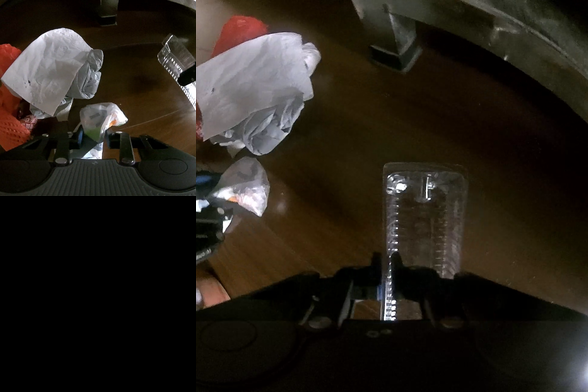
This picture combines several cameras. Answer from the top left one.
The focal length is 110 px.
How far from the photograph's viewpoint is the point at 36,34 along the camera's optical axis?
0.607 feet

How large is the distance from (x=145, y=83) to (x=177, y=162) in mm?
141

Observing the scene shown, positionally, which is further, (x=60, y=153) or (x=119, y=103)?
(x=119, y=103)

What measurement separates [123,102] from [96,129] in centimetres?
7.5

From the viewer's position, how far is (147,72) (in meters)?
0.172

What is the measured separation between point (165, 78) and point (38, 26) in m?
0.276

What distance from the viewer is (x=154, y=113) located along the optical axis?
0.167 m

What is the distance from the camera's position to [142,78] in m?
0.172

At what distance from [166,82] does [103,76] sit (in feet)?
0.369

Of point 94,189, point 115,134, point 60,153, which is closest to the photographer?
point 94,189

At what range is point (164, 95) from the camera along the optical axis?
0.169 metres

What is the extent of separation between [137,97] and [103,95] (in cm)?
5.4

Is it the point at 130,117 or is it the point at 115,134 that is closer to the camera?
the point at 115,134

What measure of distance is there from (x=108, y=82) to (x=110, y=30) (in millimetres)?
100

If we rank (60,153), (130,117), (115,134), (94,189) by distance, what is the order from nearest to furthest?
(94,189)
(60,153)
(115,134)
(130,117)

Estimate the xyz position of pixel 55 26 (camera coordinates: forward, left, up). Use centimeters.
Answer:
(18.5, 8.5, 14.6)

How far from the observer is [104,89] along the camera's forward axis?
17.2 cm

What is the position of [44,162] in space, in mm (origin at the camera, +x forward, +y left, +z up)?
(54, 31, -38)

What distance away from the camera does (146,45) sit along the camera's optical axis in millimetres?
177

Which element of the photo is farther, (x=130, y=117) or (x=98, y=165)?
(x=130, y=117)

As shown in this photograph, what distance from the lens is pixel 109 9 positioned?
150mm

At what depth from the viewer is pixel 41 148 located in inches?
2.68

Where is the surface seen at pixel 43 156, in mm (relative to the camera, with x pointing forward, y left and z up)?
(62, 36, -39)
